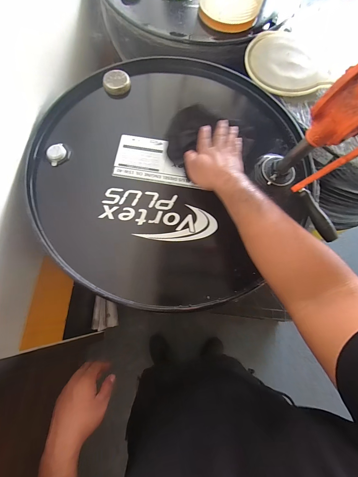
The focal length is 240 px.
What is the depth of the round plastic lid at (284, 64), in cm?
57.7
